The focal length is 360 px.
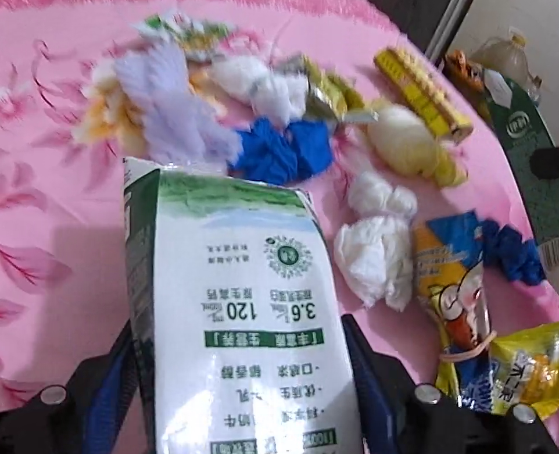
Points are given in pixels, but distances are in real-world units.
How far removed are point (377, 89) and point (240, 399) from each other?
0.354 metres

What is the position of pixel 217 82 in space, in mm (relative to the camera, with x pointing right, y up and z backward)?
(-49, 119, -273)

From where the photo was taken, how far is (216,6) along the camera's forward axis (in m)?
0.393

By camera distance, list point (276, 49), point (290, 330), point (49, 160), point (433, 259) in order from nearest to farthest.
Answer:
point (290, 330), point (433, 259), point (49, 160), point (276, 49)

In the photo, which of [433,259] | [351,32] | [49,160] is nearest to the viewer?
[433,259]

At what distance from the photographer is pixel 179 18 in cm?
30.4

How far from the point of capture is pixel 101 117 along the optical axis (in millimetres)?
243

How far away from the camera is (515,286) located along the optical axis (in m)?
0.247

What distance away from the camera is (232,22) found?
0.374 metres

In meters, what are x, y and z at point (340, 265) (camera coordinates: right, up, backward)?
(0.035, -0.021, -0.198)

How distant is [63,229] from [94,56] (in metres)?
0.202

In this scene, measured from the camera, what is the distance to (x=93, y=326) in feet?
0.523

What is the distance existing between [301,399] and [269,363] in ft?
0.042

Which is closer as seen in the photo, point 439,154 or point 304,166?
point 304,166

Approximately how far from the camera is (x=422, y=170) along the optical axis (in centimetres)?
28.4

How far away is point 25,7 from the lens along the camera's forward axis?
0.321 metres

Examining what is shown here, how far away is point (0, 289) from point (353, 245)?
0.663 feet

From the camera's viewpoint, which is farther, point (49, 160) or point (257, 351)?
point (49, 160)

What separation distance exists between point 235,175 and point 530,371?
22.6 cm

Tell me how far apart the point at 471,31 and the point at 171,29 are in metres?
1.843

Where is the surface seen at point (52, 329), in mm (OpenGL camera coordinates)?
(-116, -53, -152)

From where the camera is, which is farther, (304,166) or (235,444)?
(304,166)

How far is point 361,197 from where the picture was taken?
0.226 metres
